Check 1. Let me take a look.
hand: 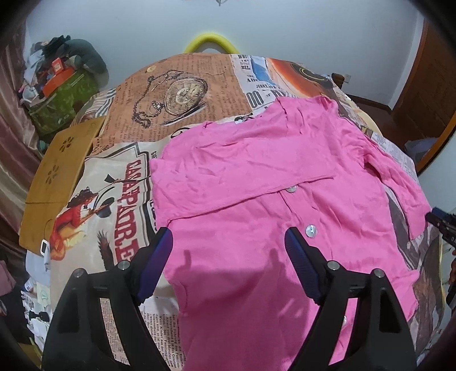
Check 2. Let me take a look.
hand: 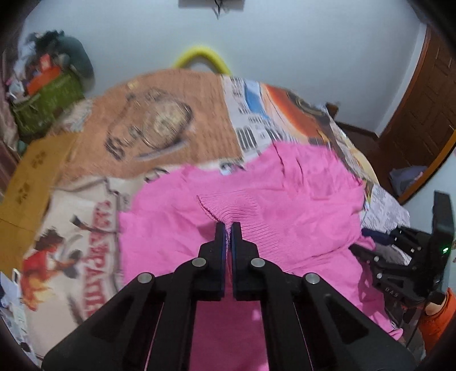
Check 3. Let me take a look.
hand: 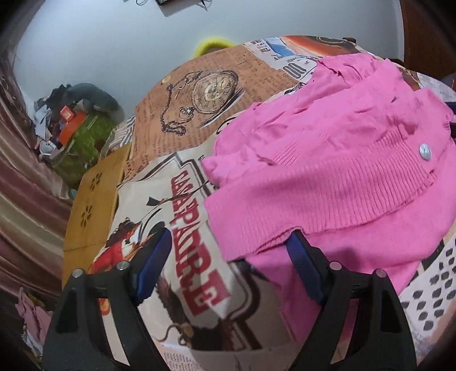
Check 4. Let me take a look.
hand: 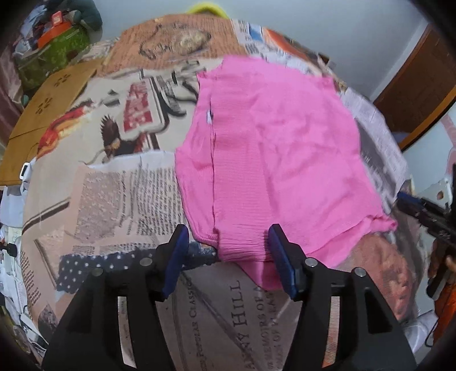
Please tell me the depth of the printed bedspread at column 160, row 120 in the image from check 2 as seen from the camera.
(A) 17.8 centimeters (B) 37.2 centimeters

(B)

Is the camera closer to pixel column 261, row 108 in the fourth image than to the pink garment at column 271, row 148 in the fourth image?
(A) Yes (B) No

(B)

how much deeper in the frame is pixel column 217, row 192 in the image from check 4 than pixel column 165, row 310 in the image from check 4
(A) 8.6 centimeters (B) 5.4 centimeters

(B)

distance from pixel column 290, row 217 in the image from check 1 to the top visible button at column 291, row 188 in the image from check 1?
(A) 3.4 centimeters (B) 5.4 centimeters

(A)

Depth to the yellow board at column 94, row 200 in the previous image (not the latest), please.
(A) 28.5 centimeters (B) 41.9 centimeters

(B)

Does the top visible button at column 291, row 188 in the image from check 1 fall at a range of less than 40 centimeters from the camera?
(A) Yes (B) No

(A)

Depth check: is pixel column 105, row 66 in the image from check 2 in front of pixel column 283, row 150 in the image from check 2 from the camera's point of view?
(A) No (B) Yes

(A)

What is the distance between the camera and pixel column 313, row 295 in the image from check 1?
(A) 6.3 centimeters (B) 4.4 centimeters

(A)

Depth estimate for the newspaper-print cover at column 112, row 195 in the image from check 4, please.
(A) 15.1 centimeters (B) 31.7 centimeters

(A)

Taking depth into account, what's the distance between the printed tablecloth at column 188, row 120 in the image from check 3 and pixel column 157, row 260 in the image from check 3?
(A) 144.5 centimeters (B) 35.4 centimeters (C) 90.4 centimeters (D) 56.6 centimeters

(B)

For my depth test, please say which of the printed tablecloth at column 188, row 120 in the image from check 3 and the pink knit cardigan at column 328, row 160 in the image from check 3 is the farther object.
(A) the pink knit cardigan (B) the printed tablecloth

(B)

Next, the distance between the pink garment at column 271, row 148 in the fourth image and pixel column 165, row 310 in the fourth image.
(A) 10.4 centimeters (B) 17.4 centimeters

(B)

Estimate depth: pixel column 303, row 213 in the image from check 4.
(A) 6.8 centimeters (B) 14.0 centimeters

(B)

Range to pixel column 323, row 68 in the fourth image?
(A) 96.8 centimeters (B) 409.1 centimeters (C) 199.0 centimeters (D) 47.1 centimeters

(D)

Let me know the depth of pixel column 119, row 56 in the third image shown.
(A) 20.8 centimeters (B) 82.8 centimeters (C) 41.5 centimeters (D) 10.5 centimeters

(B)

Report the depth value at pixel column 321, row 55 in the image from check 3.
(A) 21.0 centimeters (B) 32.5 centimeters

(B)

